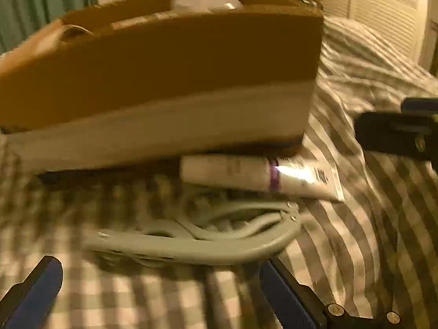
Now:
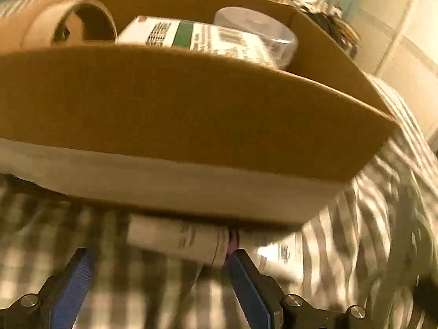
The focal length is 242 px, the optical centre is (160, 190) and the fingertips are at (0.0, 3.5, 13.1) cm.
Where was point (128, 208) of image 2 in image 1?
[154, 163]
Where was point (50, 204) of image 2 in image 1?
[85, 191]
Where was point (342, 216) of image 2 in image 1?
[335, 126]
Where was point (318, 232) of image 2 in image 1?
[318, 144]
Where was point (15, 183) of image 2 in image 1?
[50, 181]
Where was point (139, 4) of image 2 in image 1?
[109, 17]
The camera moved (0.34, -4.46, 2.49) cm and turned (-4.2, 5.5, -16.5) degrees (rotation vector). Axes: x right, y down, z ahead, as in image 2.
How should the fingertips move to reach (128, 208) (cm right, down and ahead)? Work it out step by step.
In image 1: (154, 163)
Lens distortion: small
Without the rotation = (154, 163) rotated by (4.2, -5.5, 16.5) degrees = (141, 141)
Parallax in y = 141 - 208 = -67 px
Pixels from centre = 141 - 190 = -49 px
Depth = (focal length * move down - pixels from centre * move ahead) / parallax = (242 * (-4.46) - (-49) * 2.49) / (-67) = (-1079.32 - (-122.01)) / (-67) = -957.31 / (-67) = 14.3 cm
Right of the camera = (x - centre x) * depth / focal length = (128 - 160) * 14.3 / 242 = -1.9 cm
Down from the camera = (y - centre y) * depth / focal length = (208 - 190) * 14.3 / 242 = 1.1 cm
From the fingertips = (right, down, depth) - fingertips = (-1.9, 1.1, 14.3) - (0.0, 3.5, 13.1) = (-1.9, -2.4, 1.2) cm
If I closed now, would that point be between the fingertips? no
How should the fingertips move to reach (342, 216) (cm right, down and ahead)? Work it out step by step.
In image 1: (335, 126)
Lens distortion: too large to triangulate
Depth ~ 14.6 cm
Right of the camera ~ 13.9 cm
Down from the camera ~ 2.0 cm
From the fingertips = (right, down, depth) - fingertips = (13.9, 2.0, 14.6) - (0.0, 3.5, 13.1) = (13.9, -1.5, 1.5) cm
If I closed now, would that point be between the fingertips? no
